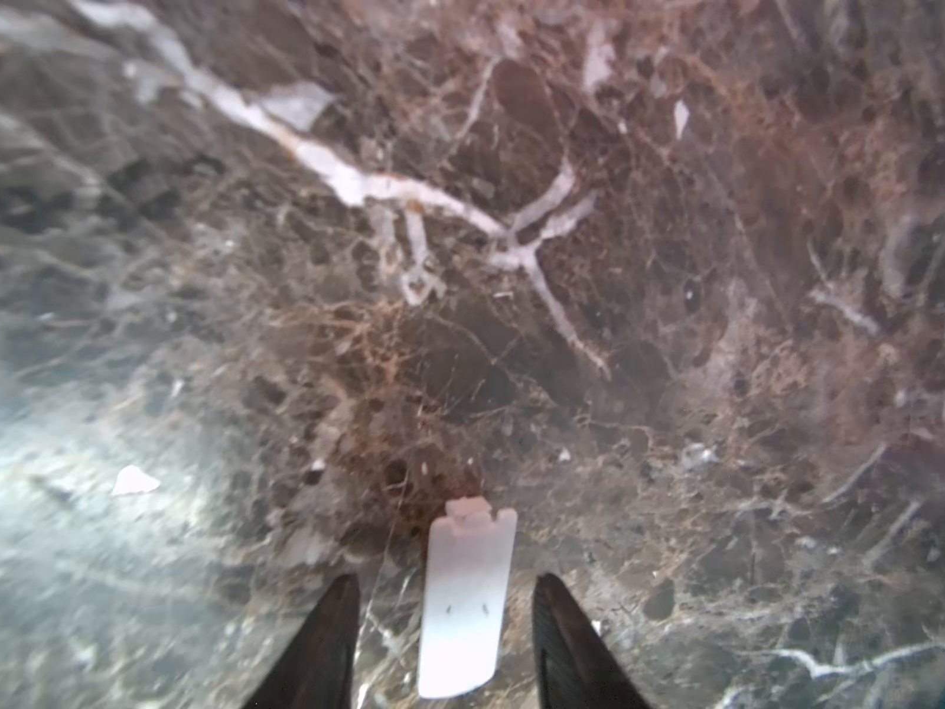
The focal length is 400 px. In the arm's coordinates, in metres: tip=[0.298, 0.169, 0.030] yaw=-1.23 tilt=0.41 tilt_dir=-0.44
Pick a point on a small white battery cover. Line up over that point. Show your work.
Small white battery cover: at (468, 598)
Where the gripper would land: (418, 545)
Error right in the picture ~ 0.013 m
Error up in the picture ~ -0.016 m
Picture right, in the arm's axes = (cos(yaw), sin(yaw)) = (cos(-1.23), sin(-1.23)) = (0.334, -0.942)
Picture up, in the arm's axes = (-sin(yaw), cos(yaw)) = (0.942, 0.334)
Move = error right * picture right + error up * picture up = 0.013 * (0.334, -0.942) + (-0.016) * (0.942, 0.334) = (-0.011, -0.018) m
New position = tip + move = (0.298, 0.169) + (-0.011, -0.018) = (0.287, 0.151) m
Length of the move = sqrt((-0.011)**2 + (-0.018)**2) = 0.021 m
Lined up before moving (within 0.02 m)? 0.021 >= 0.02, so no
